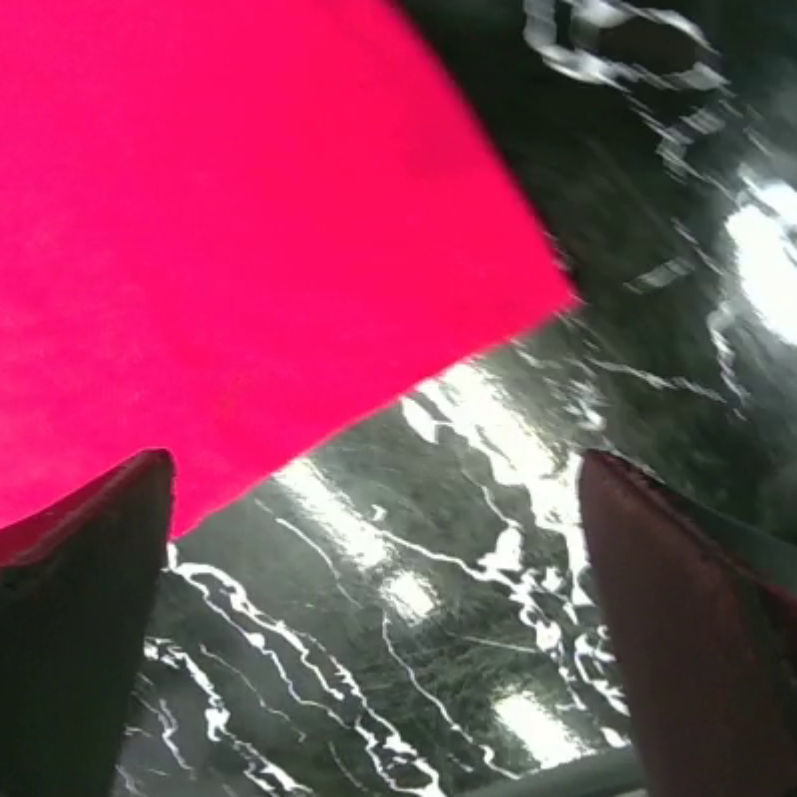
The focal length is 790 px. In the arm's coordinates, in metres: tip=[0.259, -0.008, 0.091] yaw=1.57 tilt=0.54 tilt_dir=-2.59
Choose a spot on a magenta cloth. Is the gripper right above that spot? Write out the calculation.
Magenta cloth: at (115, 179)
Spot straight below the gripper: (463, 323)
Error right in the image ≈ -0.104 m
Error up in the image ≈ 0.036 m
Image right, in the arm's axes = (cos(yaw), sin(yaw)) = (cos(1.57), sin(1.57)) = (0.001, 1.000)
Image up, in the arm's axes = (-sin(yaw), cos(yaw)) = (-1.000, 0.001)
Move = error right × image right + error up × image up = -0.104 × (0.001, 1.000) + 0.036 × (-1.000, 0.001) = (-0.036, -0.104) m
Target = tip + move = (0.259, -0.008) + (-0.036, -0.104) = (0.223, -0.112) m
Length of the move = √((-0.036)² + (-0.104)²) = 0.110 m
Lined up (within 0.02 m)? 0.110 ≥ 0.02, so no
